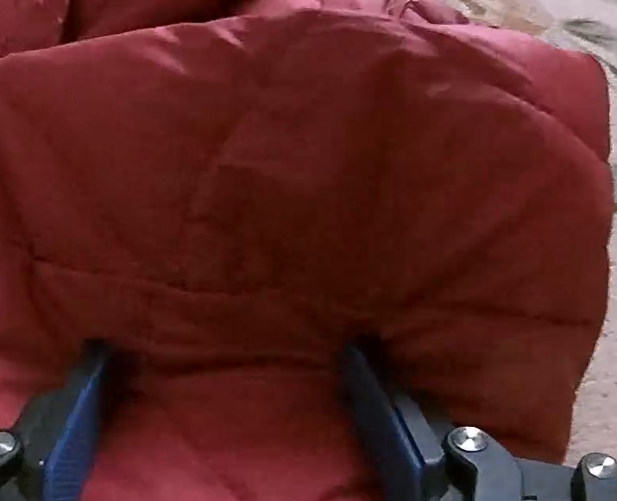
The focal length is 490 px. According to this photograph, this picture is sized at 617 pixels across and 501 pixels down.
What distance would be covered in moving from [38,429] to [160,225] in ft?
0.17

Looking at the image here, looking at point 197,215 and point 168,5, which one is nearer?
point 197,215

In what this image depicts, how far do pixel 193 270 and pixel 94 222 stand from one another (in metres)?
0.03

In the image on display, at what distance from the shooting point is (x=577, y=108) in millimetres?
111

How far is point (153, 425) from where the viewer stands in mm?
100

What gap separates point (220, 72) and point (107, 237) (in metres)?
0.05

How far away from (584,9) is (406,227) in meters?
0.25

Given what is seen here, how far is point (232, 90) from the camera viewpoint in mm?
104

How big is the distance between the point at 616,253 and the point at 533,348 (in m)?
0.10

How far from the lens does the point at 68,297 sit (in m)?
0.11

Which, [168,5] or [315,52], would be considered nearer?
[315,52]

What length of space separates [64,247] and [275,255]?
2.05 inches

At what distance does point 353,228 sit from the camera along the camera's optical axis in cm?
10.4

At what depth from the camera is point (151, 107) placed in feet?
0.35

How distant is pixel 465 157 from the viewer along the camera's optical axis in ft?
0.32

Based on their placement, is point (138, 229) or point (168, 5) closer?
point (138, 229)

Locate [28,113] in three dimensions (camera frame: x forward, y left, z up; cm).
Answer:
(11.0, 7.3, 3.6)

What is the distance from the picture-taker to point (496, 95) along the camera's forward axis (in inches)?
3.84

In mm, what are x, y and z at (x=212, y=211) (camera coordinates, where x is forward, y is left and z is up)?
(104, 21, 8)

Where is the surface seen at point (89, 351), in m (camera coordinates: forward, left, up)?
(0.101, 0.049, -0.024)

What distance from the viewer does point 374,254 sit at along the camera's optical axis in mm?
105
